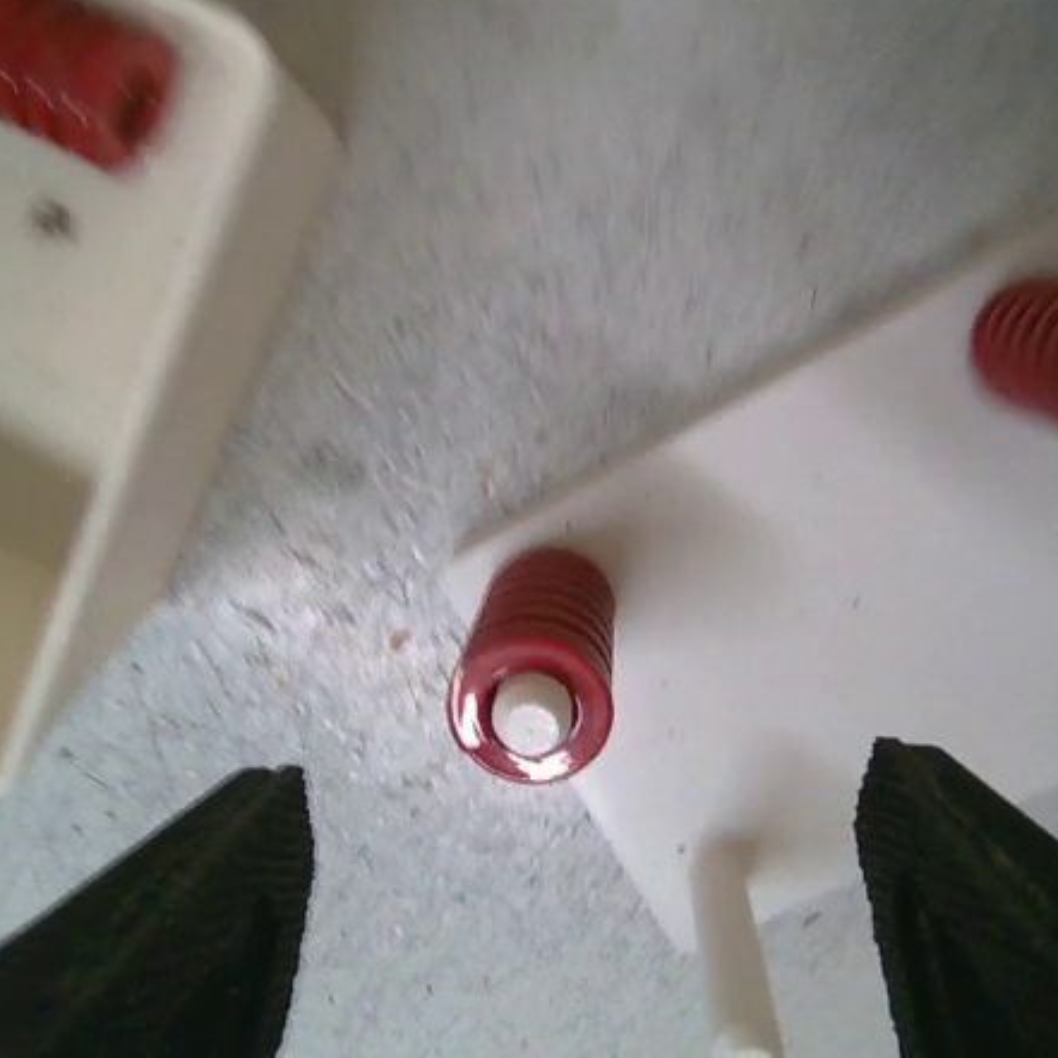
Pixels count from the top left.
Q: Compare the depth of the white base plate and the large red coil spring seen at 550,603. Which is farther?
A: The white base plate.
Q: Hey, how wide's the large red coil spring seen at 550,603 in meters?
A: 0.028 m.
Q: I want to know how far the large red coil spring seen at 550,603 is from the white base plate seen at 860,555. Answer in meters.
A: 0.084 m.
